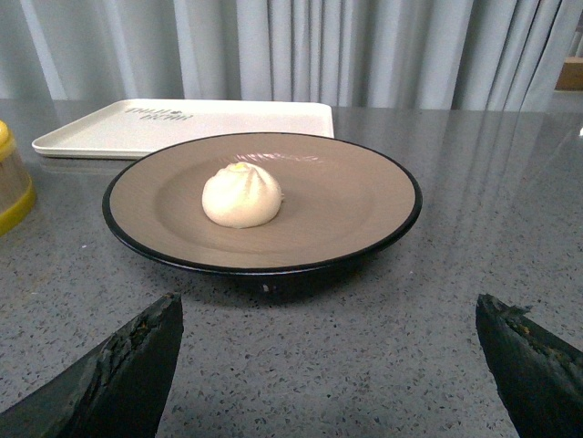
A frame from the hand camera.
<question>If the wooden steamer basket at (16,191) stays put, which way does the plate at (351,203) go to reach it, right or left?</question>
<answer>Left</answer>
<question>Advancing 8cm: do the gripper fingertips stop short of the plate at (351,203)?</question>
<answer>Yes</answer>
